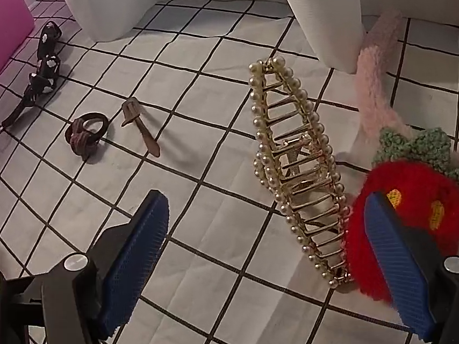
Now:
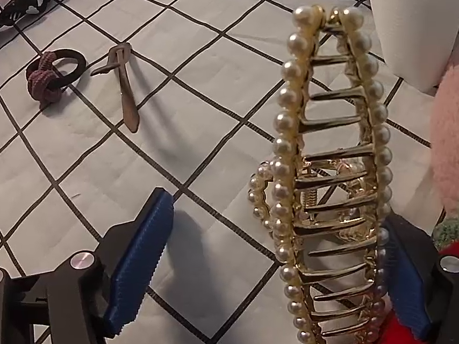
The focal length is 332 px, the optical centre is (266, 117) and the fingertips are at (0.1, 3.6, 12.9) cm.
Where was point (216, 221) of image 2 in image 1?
[226, 196]
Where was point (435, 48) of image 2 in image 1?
[346, 42]
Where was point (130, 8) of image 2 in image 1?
[126, 69]
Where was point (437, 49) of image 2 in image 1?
[348, 41]
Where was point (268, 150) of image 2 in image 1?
[249, 142]
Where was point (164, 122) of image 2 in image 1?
[176, 144]
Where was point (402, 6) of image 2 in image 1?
[314, 21]
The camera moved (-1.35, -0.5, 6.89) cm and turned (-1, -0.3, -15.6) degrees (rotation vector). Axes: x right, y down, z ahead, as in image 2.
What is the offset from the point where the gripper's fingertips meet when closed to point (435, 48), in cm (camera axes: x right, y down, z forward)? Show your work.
Same point in image 1: (346, 42)
Lens distortion: too large to triangulate
Depth by eye ≈ 14.0 cm
Right of the camera ≈ 8.0 cm
Down from the camera ≈ -3.3 cm
Offset = (right, down, depth) - fingertips = (8.0, -3.3, 14.0) - (0.1, 3.6, 12.9) = (7.9, -6.9, 1.1) cm
Between the fingers? no
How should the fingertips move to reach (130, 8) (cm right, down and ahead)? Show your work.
Same point in image 1: (126, 69)
Lens distortion: too large to triangulate
Depth by eye ≈ 19.8 cm
Right of the camera ≈ -9.0 cm
Down from the camera ≈ -7.2 cm
Offset = (right, down, depth) - fingertips = (-9.0, -7.2, 19.8) - (0.1, 3.6, 12.9) = (-9.1, -10.8, 6.9) cm
Between the fingers? no
